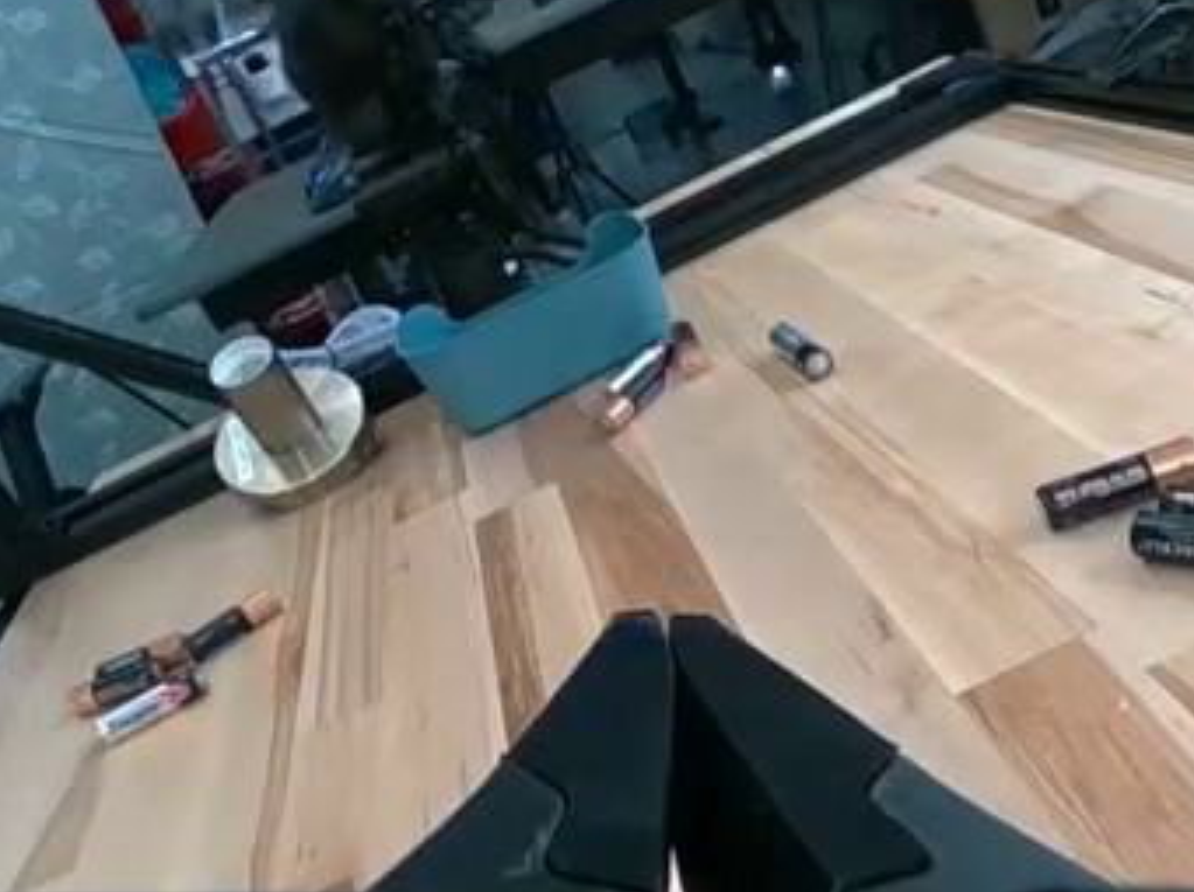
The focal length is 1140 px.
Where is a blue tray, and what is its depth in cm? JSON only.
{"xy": [544, 341], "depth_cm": 61.5}
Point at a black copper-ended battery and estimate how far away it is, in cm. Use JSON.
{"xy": [1104, 487], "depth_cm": 35.0}
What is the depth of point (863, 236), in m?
0.645
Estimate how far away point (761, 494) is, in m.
0.453
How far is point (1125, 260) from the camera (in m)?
0.490
